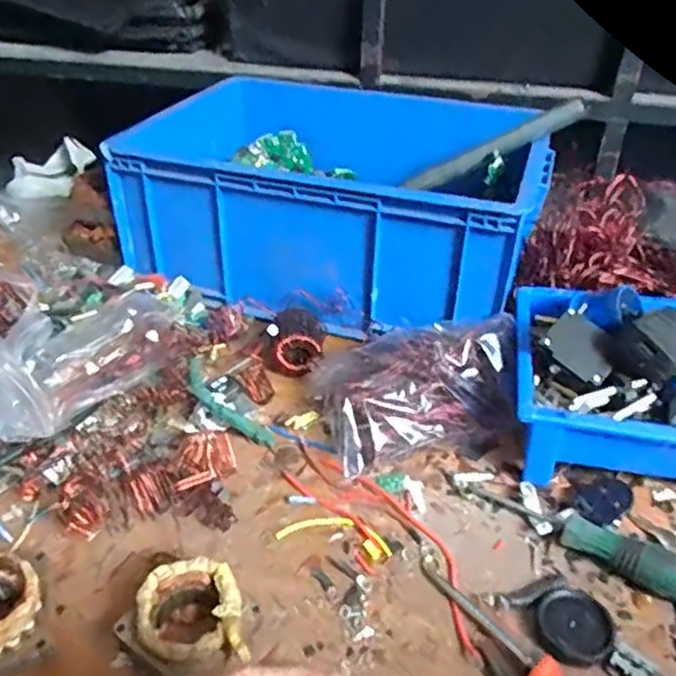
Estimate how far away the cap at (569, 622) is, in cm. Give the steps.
Opposite edges: (534, 627), (614, 627)
Physical size ≈ 5.8 cm
Apparent size = 614 - 534 = 80 px
Focal length ≈ 660 px
Distance = focal length * physical size / apparent size = 660 * 5.8 / 80 = 47.9 cm
